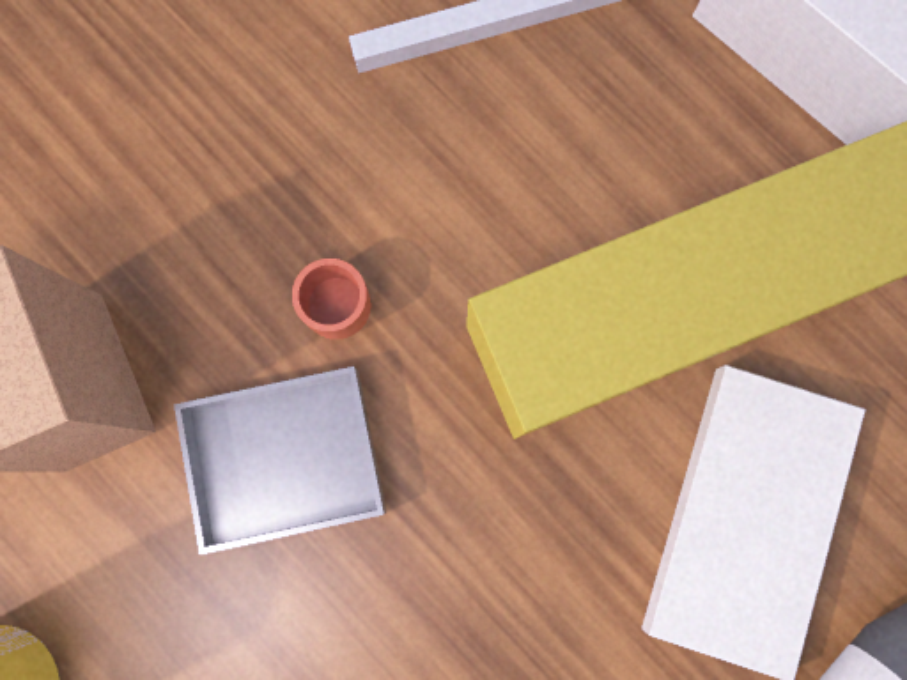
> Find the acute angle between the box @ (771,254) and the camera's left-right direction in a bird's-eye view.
22°
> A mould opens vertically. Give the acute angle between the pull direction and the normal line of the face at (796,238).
0°
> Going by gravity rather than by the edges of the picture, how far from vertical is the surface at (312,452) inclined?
90°
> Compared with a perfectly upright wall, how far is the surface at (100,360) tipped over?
0°
